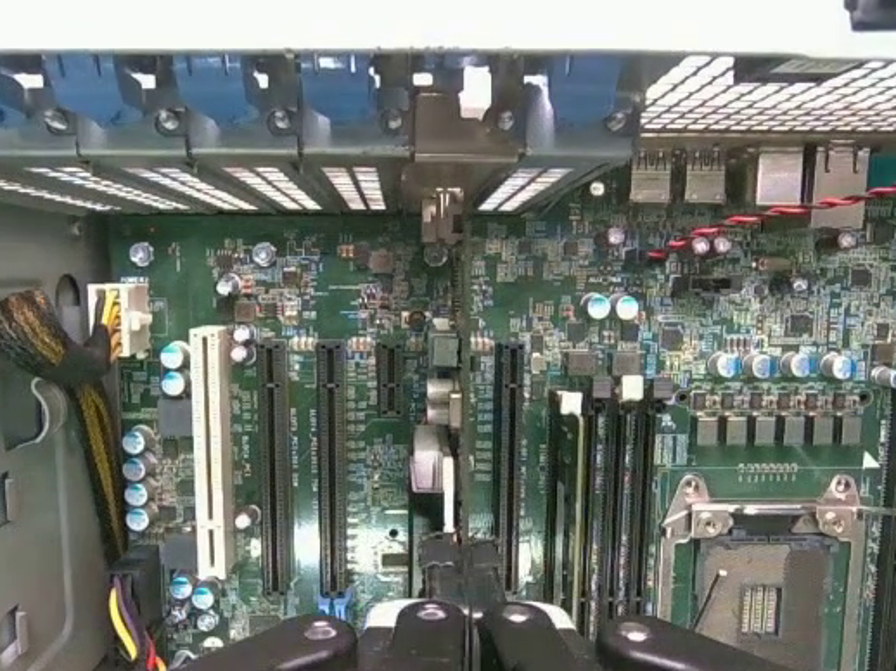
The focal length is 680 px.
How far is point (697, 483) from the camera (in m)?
0.243
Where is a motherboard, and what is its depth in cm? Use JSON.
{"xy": [658, 426], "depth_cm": 24.2}
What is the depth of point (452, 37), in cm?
8.3
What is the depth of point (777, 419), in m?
0.239
